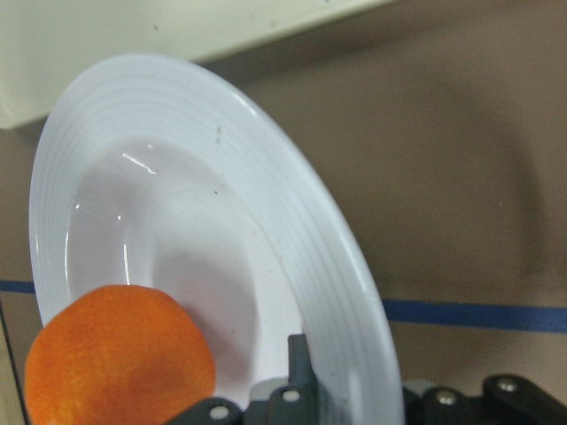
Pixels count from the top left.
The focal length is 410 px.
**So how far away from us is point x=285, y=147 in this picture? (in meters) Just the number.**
0.11

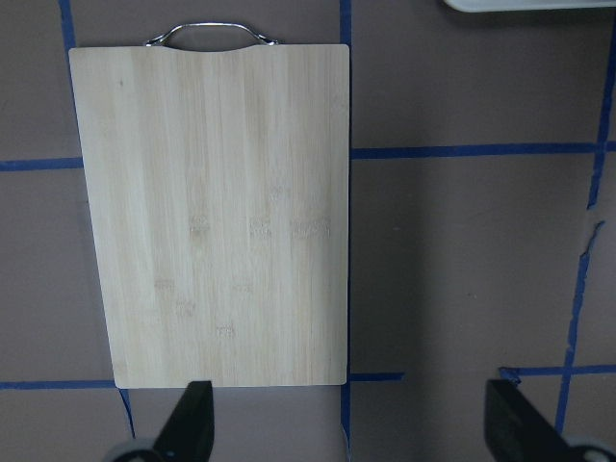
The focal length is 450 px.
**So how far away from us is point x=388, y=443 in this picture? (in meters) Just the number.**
0.50

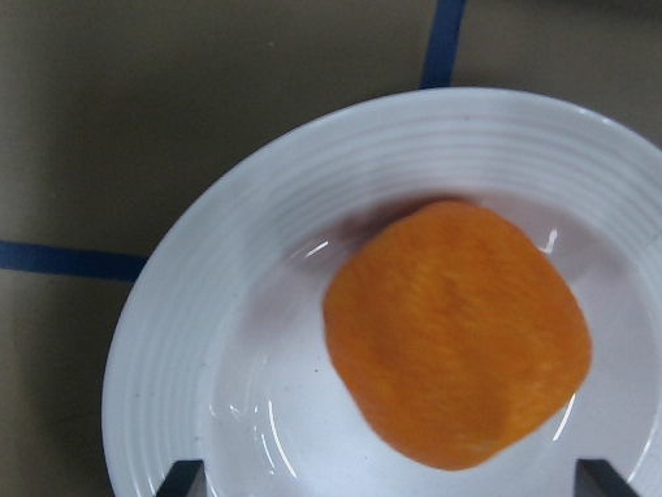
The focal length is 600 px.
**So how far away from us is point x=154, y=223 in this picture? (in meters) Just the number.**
0.21

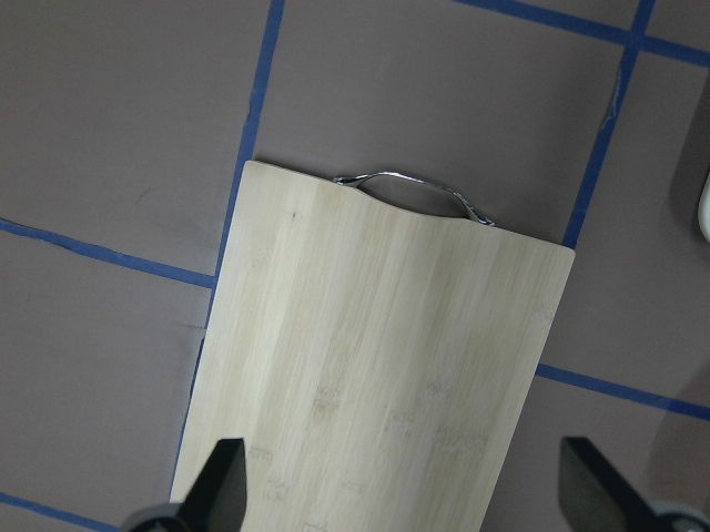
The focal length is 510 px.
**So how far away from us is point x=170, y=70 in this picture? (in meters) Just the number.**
0.37

